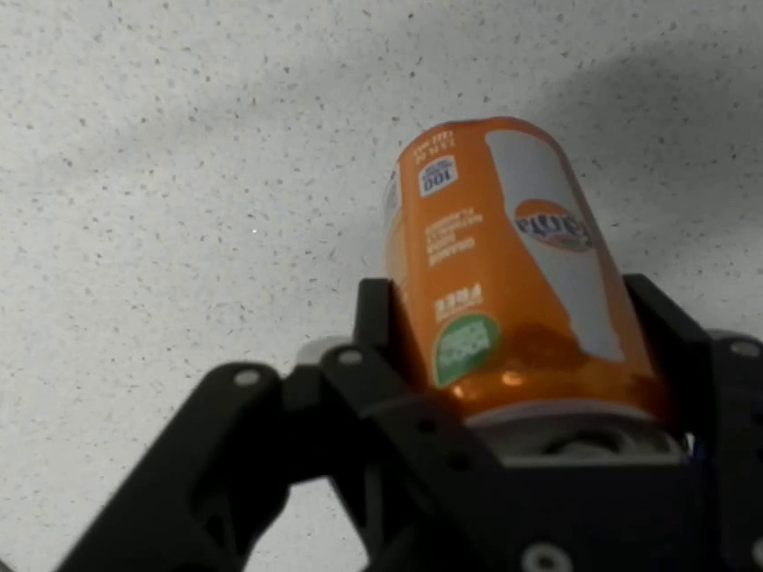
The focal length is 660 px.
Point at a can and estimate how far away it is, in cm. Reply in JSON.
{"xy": [518, 330], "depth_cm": 12.3}
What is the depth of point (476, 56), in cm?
26.8
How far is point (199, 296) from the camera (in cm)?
31.8
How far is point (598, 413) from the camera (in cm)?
11.5
